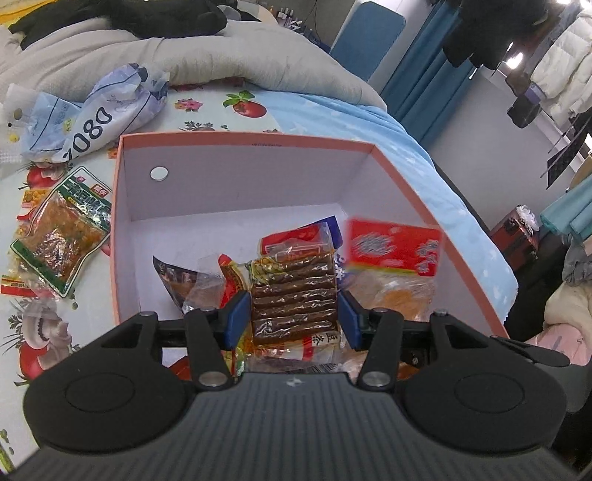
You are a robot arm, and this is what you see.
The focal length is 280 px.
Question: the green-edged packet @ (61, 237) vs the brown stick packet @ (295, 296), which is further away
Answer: green-edged packet

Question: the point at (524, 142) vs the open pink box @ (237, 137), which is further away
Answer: point at (524, 142)

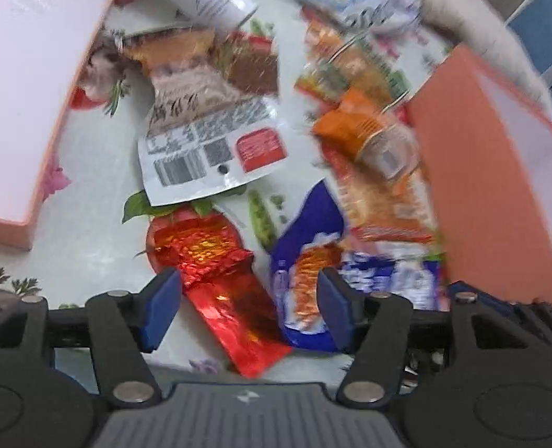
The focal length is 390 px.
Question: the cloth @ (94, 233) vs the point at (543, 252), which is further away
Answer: point at (543, 252)

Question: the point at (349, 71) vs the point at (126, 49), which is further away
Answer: point at (349, 71)

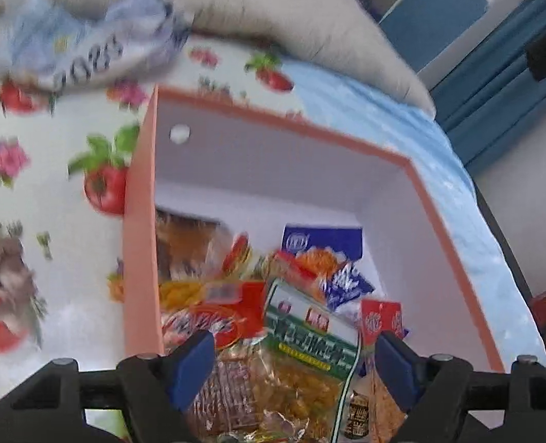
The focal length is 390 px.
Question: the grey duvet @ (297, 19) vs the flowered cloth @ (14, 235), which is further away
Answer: grey duvet

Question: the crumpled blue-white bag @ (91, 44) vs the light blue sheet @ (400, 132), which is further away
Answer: light blue sheet

